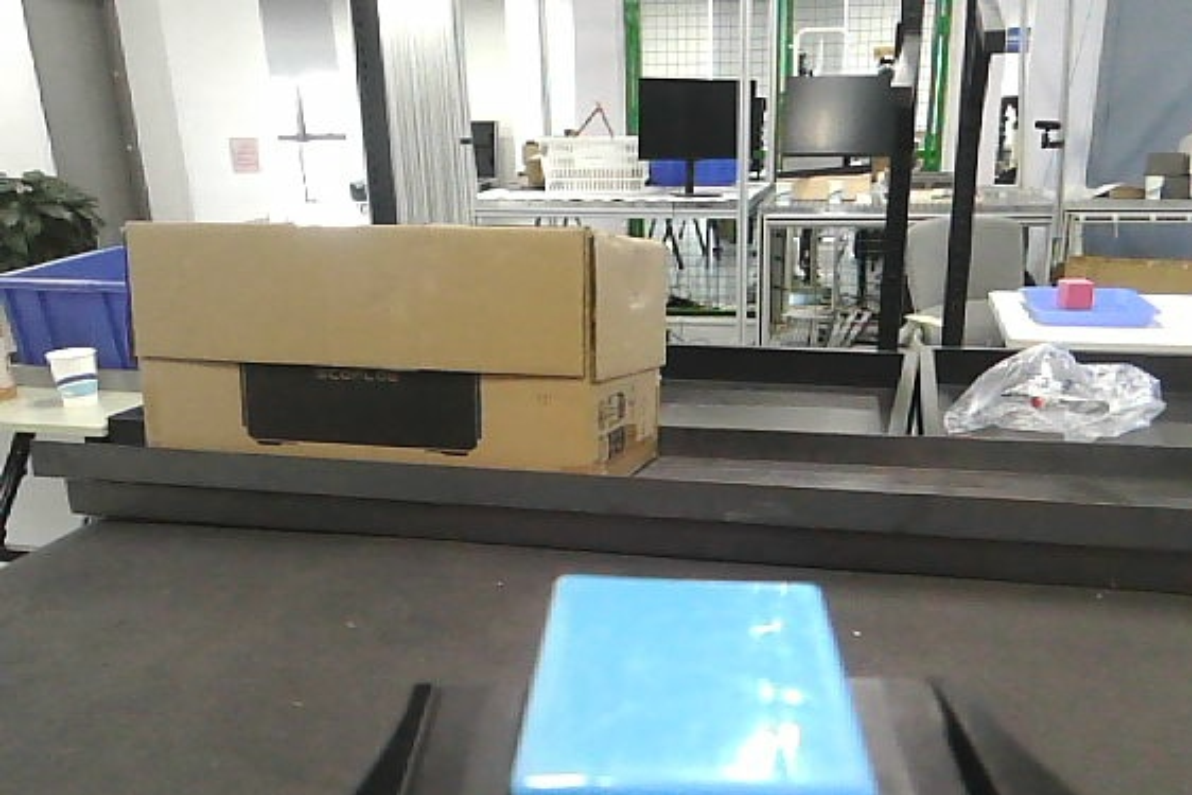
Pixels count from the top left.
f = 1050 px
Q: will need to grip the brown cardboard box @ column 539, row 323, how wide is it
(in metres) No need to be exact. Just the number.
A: 0.2
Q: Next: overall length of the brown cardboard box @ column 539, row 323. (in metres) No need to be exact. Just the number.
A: 0.5
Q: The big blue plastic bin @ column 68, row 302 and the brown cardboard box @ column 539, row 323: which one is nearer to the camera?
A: brown cardboard box
